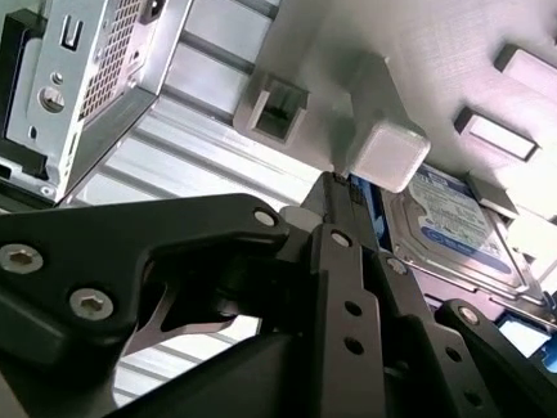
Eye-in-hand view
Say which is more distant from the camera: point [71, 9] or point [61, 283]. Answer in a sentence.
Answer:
Point [71, 9] is further.
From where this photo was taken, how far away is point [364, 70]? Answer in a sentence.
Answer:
It's 0.334 metres away.
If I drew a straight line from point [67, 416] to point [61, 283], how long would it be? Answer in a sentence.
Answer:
My estimate is 0.019 metres.
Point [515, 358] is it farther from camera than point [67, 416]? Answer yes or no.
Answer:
Yes.
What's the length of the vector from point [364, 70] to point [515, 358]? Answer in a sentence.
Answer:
They're about 0.258 metres apart.
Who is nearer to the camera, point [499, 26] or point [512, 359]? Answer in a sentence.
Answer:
The closer one is point [512, 359].
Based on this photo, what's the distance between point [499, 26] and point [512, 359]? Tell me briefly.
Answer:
About 0.277 metres, straight-line.
